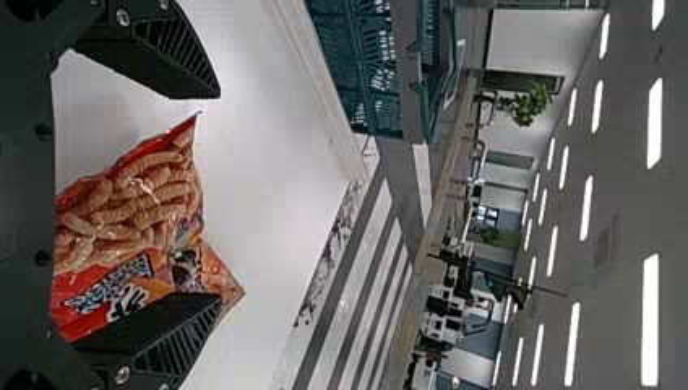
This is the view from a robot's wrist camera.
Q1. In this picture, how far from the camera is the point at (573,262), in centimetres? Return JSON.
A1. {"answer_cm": 638.4}

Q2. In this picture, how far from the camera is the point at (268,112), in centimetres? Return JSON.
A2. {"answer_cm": 44.1}

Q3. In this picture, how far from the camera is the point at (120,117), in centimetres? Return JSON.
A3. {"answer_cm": 27.1}

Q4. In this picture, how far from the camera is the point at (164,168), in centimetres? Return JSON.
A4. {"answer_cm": 24.6}

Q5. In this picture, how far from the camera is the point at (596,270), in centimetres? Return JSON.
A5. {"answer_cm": 518.7}

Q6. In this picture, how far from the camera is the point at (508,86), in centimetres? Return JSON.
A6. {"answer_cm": 998.8}

